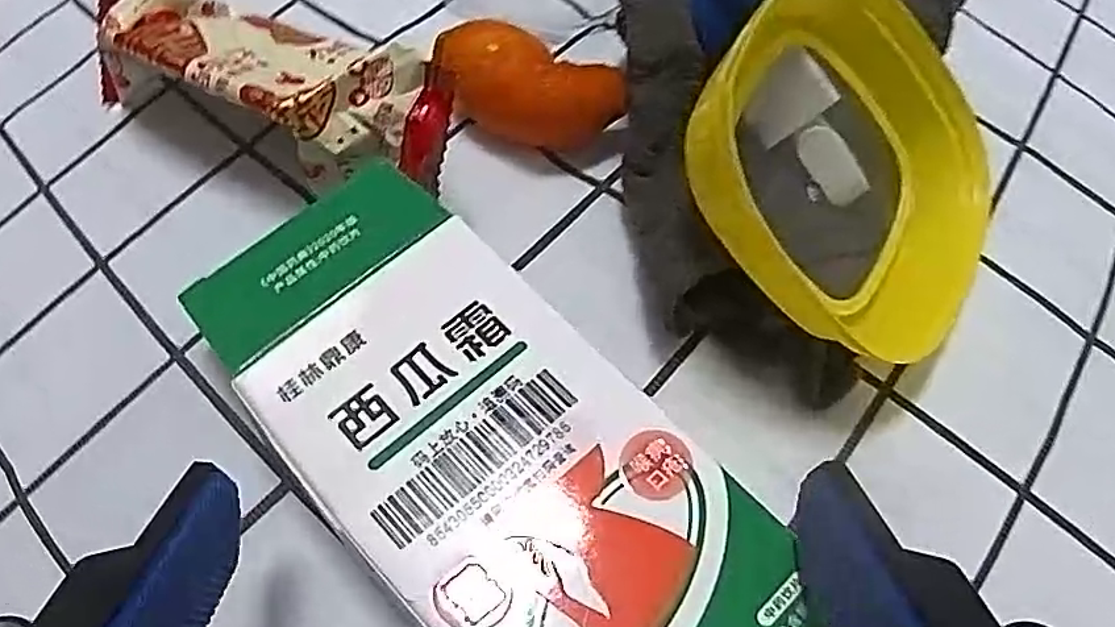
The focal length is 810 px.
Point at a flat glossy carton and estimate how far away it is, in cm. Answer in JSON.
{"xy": [514, 476], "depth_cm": 12.3}
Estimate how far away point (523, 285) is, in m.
0.141
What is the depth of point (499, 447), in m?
0.125
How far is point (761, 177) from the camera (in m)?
0.166
